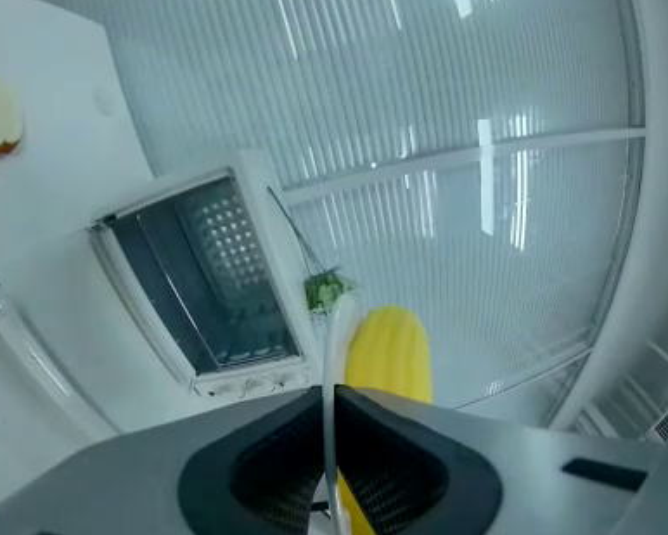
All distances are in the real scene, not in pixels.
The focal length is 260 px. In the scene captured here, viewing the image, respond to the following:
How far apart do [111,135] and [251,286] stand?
1.553ft

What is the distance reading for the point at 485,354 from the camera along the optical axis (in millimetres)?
1000

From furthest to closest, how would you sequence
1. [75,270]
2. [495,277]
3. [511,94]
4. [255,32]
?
[495,277] → [511,94] → [255,32] → [75,270]

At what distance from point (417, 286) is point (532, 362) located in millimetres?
915

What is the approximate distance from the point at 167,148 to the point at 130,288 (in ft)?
1.14

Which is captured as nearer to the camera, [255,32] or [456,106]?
[255,32]

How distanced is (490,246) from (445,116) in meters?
0.42

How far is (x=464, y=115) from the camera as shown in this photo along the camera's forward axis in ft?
1.87

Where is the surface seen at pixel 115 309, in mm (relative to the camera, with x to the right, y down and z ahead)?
(-346, 70, 338)

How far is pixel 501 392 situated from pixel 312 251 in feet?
4.15

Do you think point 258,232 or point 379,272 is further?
point 379,272

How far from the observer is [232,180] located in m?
0.32

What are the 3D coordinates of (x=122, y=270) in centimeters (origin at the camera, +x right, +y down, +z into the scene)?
(-33.9, 0.8, 34.8)

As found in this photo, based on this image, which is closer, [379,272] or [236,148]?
[236,148]

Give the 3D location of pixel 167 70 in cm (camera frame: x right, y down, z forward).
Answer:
(-36.7, -43.8, 42.8)

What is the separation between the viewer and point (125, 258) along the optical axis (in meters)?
0.35

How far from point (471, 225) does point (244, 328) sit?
0.68 m

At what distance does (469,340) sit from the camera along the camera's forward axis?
939 millimetres

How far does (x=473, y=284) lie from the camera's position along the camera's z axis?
0.82 m

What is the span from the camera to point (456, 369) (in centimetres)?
100.9

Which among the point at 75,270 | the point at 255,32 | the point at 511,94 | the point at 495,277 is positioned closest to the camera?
the point at 75,270

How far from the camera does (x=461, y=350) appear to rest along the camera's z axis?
3.143 feet

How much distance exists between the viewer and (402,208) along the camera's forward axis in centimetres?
66.7
